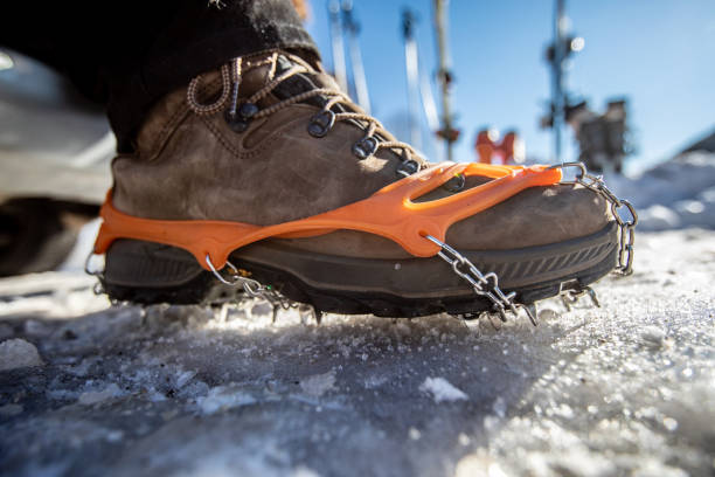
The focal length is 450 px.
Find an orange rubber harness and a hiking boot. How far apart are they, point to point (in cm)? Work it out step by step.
Orange rubber harness: pixel (354, 215), depth ≈ 24.5 cm
Hiking boot: pixel (314, 171), depth ≈ 25.9 cm
Difference across the image ≈ 3.5 cm
Depth difference = 25.9 − 24.5 = 1.4 cm
Straight-line distance = √(difference across the image² + depth difference²) = √(3.5² + 1.4²) = 3.8 cm
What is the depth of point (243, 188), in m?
0.267
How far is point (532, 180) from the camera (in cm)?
24.1
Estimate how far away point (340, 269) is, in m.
0.247
